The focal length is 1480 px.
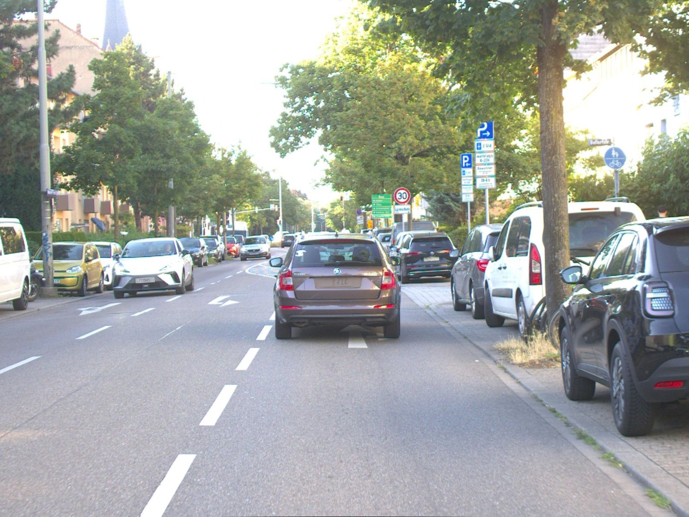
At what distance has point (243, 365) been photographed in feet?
54.1

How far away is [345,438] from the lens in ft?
35.5

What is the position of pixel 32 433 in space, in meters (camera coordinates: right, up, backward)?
(-2.31, -1.29, -10.96)

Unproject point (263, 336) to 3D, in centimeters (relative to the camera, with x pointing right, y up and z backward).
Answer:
(-115, -110, -2101)

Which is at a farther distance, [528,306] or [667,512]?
[528,306]

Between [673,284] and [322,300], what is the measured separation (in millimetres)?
9489

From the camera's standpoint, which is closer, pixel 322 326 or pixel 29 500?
pixel 29 500

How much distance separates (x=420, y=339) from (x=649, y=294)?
10.2m

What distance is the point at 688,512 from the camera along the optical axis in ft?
26.1

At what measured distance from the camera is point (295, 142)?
63391 millimetres

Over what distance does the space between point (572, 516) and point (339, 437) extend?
10.4ft

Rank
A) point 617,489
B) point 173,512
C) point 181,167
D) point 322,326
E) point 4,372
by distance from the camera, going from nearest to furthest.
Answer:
point 173,512
point 617,489
point 4,372
point 322,326
point 181,167

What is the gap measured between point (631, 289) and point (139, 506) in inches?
153

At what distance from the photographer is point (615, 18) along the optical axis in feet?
50.5

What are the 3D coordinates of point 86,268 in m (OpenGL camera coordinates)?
(-6.97, -0.27, -39.79)

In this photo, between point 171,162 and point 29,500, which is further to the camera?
point 171,162

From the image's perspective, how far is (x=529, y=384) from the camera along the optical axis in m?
14.6

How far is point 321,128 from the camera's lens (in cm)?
6224

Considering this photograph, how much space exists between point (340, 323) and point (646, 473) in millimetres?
10116

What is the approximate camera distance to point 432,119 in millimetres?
53783

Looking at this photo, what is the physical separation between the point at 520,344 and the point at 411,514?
33.6 feet

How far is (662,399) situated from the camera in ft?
32.4

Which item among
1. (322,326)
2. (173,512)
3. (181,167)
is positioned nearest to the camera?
(173,512)
